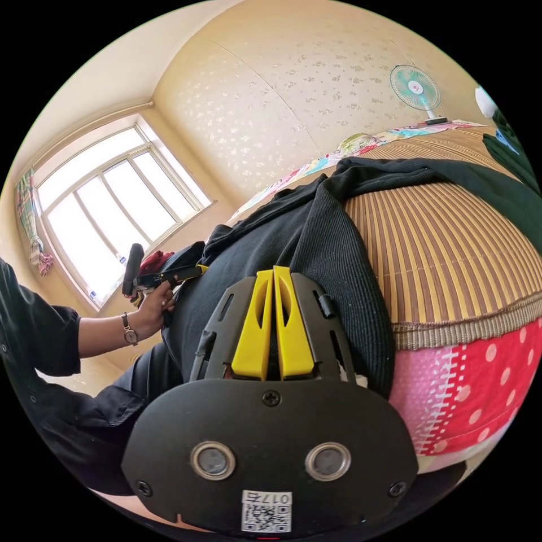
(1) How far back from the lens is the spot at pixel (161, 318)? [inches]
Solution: about 11.0in
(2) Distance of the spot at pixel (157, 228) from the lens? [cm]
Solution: about 163.2cm
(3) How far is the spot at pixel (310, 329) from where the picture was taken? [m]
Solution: about 0.074m
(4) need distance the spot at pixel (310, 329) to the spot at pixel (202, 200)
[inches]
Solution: about 93.3in
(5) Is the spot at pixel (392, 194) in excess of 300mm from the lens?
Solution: nope
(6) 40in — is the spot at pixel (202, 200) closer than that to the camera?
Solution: nope
